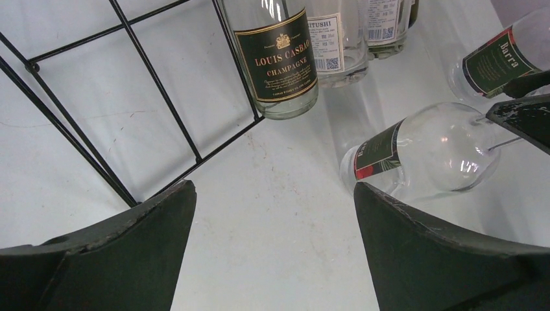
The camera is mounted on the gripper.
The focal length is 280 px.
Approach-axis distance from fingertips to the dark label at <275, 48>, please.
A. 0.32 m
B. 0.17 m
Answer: B
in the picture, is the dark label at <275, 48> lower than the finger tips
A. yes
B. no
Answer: B
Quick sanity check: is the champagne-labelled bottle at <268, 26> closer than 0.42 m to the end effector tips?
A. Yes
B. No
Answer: A
